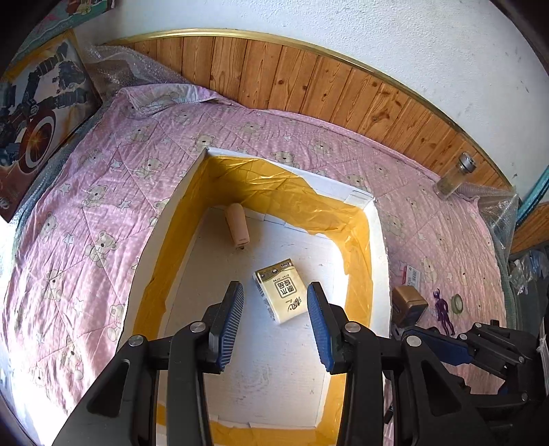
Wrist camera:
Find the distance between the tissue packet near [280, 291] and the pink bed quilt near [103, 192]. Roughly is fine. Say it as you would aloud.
Thirty-seven centimetres.

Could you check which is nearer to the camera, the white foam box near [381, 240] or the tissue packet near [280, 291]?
The white foam box.

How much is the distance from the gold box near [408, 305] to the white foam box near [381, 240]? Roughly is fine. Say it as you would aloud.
Thirteen centimetres.

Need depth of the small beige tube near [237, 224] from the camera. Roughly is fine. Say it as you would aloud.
Twenty-nine centimetres.

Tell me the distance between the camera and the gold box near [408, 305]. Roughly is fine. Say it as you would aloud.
Twenty-five centimetres.

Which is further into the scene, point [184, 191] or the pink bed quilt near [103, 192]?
The pink bed quilt near [103, 192].

